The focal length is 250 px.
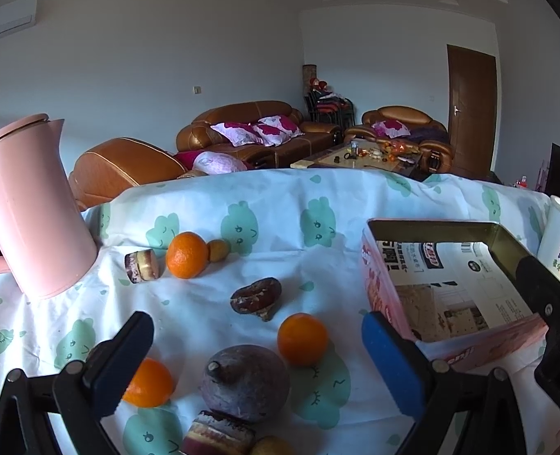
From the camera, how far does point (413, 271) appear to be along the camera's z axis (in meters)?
0.23

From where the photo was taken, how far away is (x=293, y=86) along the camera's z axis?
384.3cm

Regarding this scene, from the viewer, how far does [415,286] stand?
0.21 m

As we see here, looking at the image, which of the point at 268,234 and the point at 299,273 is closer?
the point at 299,273

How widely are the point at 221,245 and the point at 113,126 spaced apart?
2289 mm

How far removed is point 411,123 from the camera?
3.20m

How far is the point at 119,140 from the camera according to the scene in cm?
107.2

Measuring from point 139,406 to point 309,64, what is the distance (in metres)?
5.00

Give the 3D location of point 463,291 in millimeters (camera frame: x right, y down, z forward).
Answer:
(189, 60, 200)

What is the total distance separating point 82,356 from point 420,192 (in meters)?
0.40

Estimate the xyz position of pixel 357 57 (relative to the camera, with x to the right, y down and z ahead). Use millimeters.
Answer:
(1399, -2940, 3461)

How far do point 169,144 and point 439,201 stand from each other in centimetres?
261.1

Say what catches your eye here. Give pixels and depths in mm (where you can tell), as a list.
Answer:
- purple round fruit [244, 384]: 105 mm
- dried dark fruit [257, 296]: 181 mm
- pink kettle [30, 208]
- orange [302, 340]: 149 mm

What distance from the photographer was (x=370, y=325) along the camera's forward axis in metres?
0.10

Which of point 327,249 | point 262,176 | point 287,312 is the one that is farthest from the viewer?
point 262,176

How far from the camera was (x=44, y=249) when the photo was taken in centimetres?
19.4

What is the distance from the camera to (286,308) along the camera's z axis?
0.20 meters

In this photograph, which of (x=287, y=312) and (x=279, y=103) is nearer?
(x=287, y=312)
